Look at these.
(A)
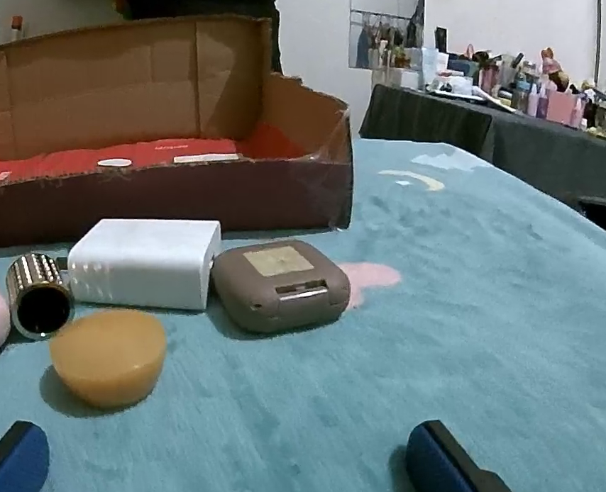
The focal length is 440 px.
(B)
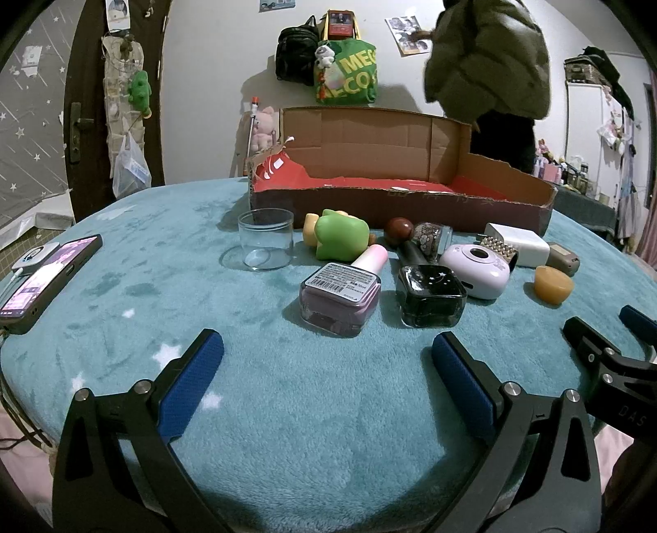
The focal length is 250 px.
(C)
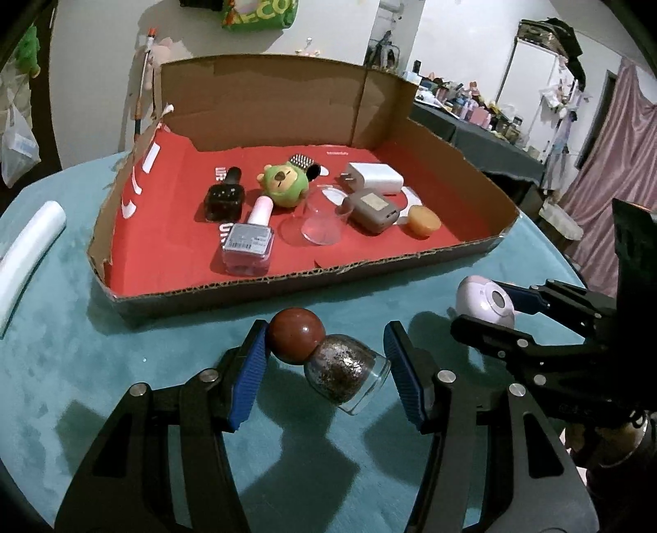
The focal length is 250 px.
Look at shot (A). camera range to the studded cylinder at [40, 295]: 14 cm
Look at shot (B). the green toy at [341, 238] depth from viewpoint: 17 cm
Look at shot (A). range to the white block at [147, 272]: 16 cm
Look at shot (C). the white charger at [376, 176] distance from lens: 27 cm
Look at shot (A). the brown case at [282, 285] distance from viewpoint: 16 cm
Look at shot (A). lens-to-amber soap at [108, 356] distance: 11 cm
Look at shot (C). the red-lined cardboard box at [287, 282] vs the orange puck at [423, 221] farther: the orange puck
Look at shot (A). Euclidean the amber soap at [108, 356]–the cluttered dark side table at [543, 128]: 112 cm
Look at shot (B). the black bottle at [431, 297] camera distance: 11 cm
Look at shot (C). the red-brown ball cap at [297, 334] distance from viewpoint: 10 cm
